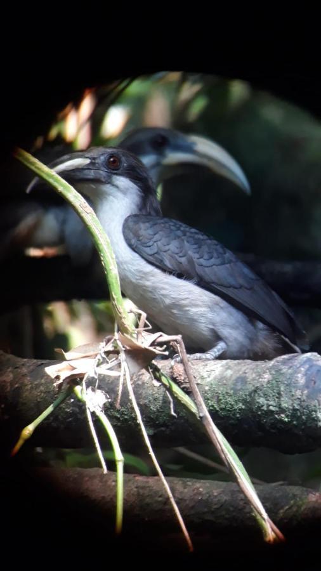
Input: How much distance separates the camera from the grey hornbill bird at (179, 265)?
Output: 118.9 centimetres
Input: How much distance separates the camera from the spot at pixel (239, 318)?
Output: 116.8 centimetres
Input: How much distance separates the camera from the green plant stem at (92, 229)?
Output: 96.3 centimetres
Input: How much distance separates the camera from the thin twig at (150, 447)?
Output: 97.0 centimetres
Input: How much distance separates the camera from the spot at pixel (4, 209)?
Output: 125.8 centimetres
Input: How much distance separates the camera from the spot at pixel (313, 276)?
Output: 130.5 centimetres
